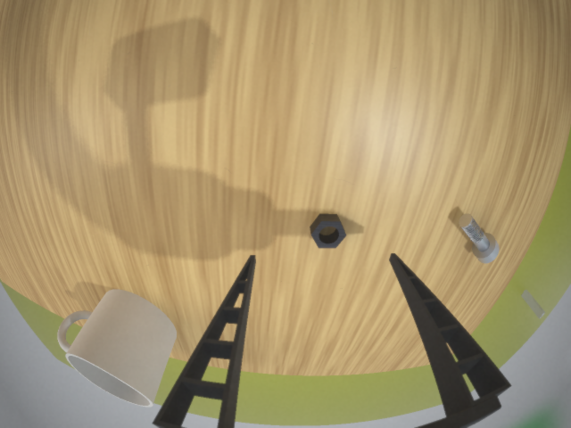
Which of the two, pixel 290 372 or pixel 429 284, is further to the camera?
pixel 290 372

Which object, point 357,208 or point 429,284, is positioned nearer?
point 357,208

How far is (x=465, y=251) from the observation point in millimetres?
164

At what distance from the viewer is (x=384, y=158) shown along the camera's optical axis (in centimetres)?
13.2

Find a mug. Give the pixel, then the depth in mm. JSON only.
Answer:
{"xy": [121, 346], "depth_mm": 142}

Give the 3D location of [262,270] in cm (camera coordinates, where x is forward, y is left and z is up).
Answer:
(17.0, 1.6, -4.1)

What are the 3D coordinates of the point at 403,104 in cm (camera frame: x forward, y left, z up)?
(11.7, -6.8, 6.3)

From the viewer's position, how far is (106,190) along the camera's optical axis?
0.142 meters

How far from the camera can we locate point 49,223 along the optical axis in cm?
15.7

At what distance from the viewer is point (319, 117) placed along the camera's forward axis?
0.123 metres

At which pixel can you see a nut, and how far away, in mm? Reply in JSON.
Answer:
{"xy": [329, 238], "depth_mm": 152}

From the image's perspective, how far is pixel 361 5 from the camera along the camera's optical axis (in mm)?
92

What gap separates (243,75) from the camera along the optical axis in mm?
113

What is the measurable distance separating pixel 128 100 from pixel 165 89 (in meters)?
0.028

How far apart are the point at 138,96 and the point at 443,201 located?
210 millimetres

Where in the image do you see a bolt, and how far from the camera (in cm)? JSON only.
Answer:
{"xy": [483, 244], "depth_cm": 14.1}

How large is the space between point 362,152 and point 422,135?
4.1 cm

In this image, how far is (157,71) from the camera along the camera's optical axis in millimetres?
109

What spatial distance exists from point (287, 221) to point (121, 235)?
0.131 metres

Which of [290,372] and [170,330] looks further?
[290,372]
